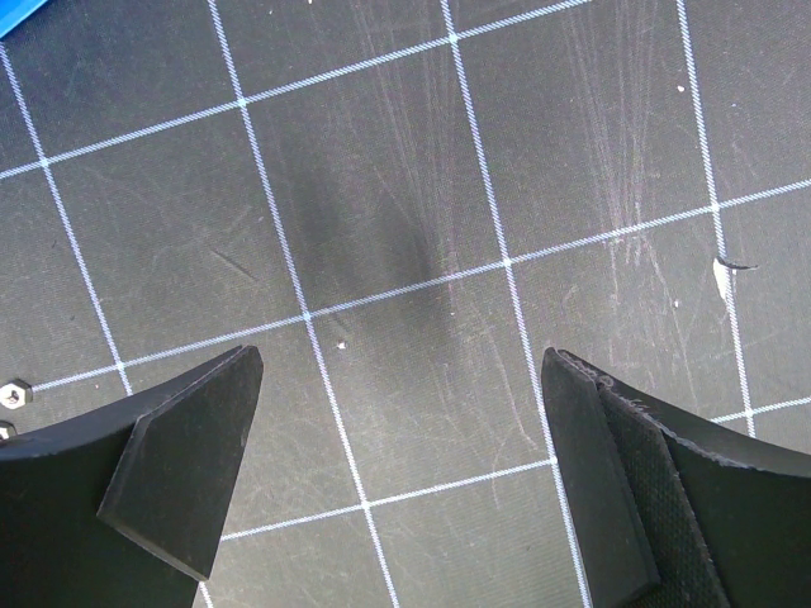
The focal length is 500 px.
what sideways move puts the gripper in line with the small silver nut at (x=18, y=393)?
20.4 cm left
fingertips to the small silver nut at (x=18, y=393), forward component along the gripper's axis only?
4.8 cm
